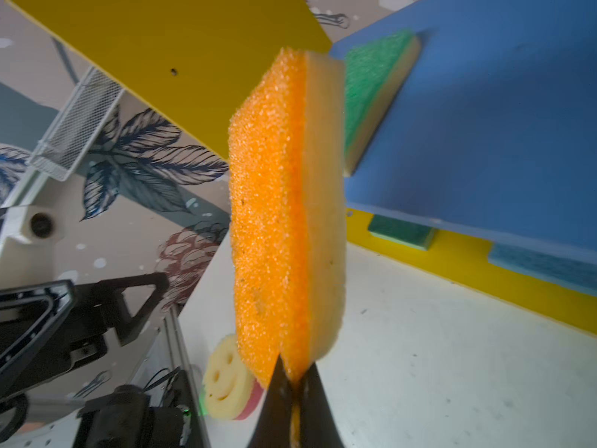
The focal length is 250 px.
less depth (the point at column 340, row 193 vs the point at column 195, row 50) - the point at column 340, row 193
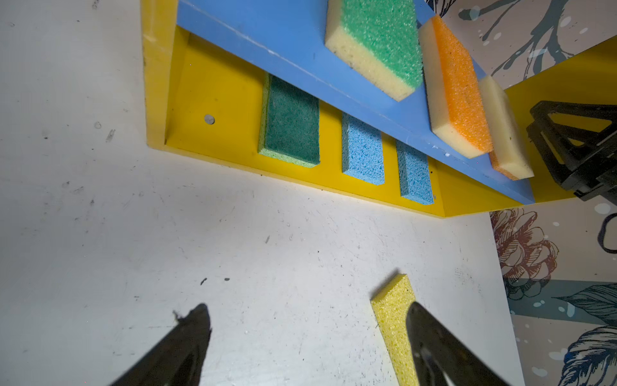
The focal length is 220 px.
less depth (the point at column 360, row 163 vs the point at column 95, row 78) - the point at column 95, row 78
